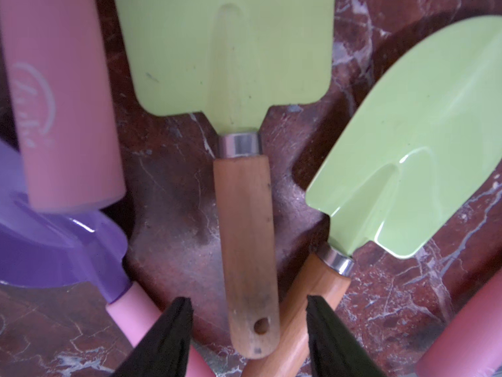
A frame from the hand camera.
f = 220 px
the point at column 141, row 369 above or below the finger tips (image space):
below
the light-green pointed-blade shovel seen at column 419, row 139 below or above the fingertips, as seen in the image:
above
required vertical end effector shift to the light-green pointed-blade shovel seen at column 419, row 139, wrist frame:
up 59 mm
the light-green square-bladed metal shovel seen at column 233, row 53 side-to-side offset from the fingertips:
left 5 mm
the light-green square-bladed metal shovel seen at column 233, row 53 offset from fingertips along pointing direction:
34 mm
